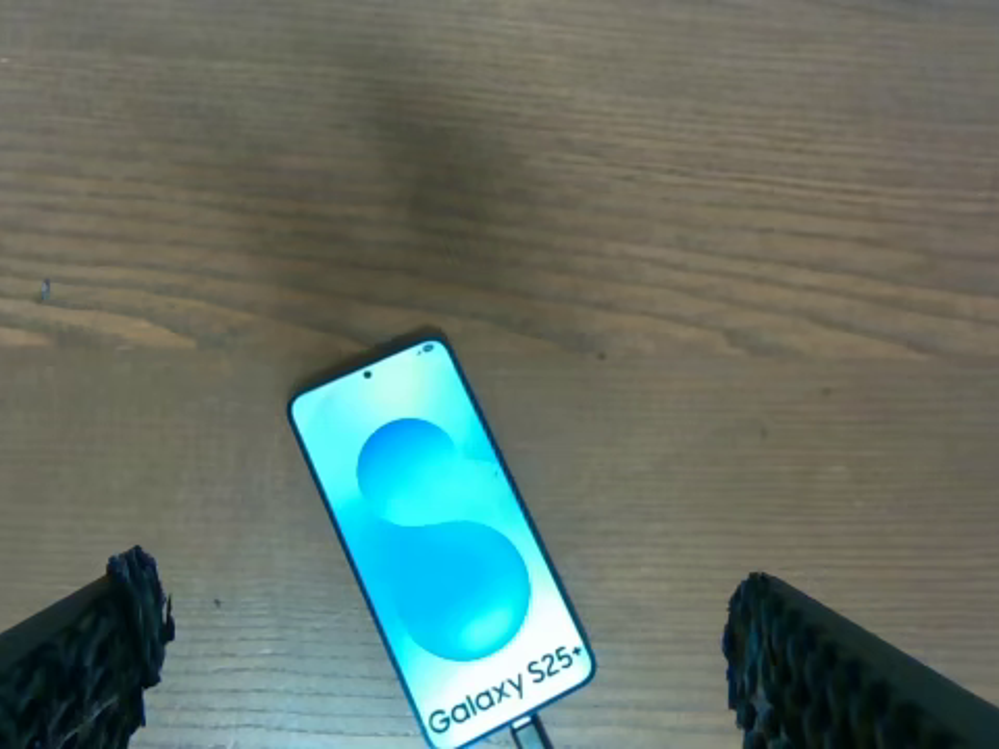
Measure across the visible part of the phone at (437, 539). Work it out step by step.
Real size ≈ 7.4 cm
Edges: (356, 577), (520, 501)
Size in pixels = sqrt((520 - 356)^2 + (577 - 501)^2) = 181 px
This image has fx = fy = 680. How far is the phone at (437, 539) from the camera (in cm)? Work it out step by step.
Depth = focal length * real size / size in pixels = 680 * 7.4 / 181 = 27.8 cm
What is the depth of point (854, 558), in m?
0.302
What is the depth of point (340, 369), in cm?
29.6
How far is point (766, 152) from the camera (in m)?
0.339
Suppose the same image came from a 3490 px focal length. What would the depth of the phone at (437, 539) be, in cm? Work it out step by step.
Depth = focal length * real size / size in pixels = 3490 * 7.4 / 181 = 142.7 cm
